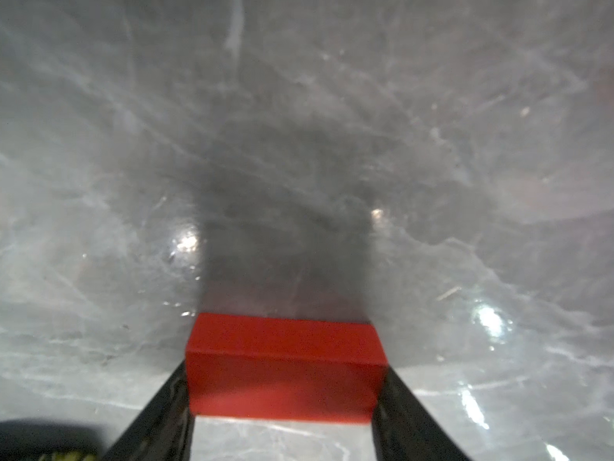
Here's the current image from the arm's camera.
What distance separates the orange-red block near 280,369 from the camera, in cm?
approx. 7.9 cm
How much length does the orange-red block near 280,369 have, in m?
approx. 0.060 m
